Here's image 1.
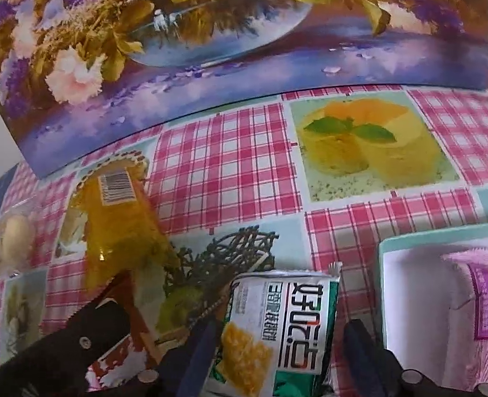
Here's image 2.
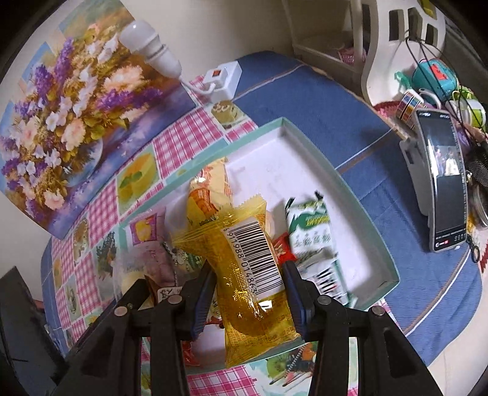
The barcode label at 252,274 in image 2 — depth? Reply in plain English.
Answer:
The range from the camera to the barcode label at 252,274 in image 2 is 102 millimetres.
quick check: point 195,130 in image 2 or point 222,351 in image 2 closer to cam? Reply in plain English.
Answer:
Comparing how far point 195,130 in image 2 and point 222,351 in image 2 are from the camera, the nearer is point 222,351 in image 2.
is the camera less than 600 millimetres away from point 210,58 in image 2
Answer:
yes
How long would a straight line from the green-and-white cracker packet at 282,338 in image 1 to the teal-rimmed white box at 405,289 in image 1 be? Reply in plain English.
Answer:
The straight-line distance between the green-and-white cracker packet at 282,338 in image 1 and the teal-rimmed white box at 405,289 in image 1 is 73 millimetres.
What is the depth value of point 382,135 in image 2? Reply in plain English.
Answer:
The range from the camera to point 382,135 in image 2 is 198 millimetres.
